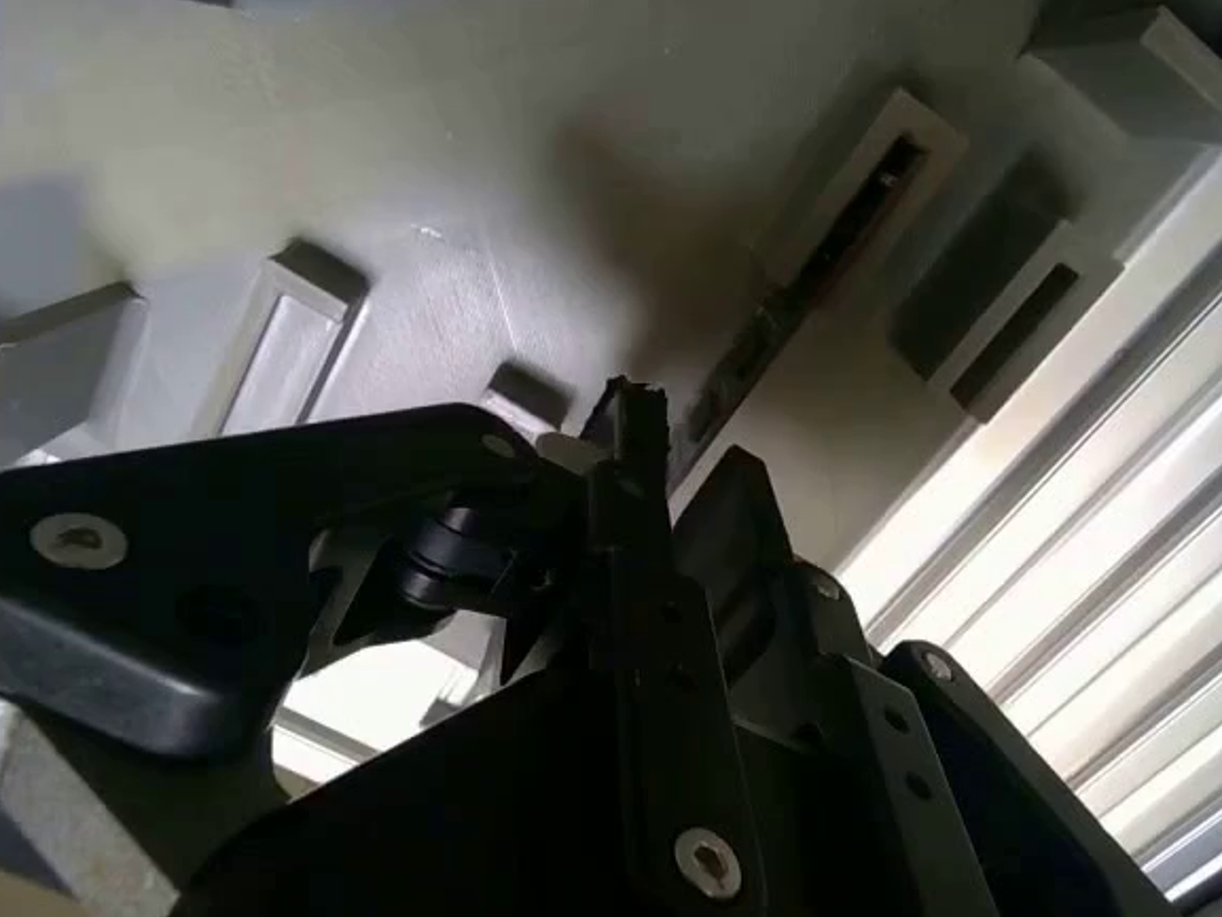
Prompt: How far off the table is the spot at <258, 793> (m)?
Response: 0.12 m

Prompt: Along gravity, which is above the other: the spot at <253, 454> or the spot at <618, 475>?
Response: The spot at <253, 454>

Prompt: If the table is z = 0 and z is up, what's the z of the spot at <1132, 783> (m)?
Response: 0.00 m

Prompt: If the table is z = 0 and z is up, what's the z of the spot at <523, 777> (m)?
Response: 0.11 m

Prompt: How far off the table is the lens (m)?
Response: 0.17 m

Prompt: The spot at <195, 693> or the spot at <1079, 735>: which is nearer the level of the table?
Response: The spot at <1079, 735>

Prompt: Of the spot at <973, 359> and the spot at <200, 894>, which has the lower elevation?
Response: The spot at <973, 359>

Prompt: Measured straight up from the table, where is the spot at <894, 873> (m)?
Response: 0.12 m

